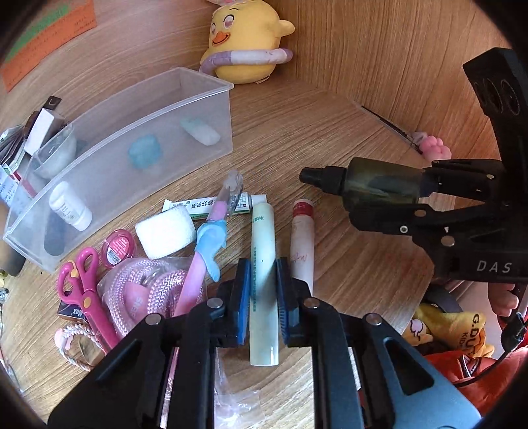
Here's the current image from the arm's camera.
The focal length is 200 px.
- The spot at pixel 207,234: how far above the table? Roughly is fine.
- 31 millimetres
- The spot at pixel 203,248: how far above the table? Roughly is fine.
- 31 millimetres
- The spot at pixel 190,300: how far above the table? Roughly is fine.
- 32 millimetres
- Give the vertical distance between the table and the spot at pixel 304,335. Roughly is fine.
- 48 millimetres
